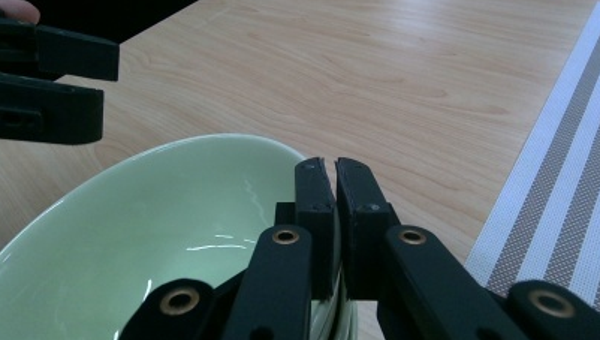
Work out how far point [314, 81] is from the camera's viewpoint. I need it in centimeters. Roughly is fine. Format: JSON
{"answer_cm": 33}
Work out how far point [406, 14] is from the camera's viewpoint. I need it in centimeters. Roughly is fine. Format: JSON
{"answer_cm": 39}
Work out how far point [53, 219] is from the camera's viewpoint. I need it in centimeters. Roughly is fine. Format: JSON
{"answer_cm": 11}
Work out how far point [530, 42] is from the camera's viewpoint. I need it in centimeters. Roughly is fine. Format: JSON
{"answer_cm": 32}
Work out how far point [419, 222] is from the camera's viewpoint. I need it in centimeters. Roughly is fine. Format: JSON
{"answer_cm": 21}
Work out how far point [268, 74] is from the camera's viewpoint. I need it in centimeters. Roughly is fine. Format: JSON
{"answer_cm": 35}
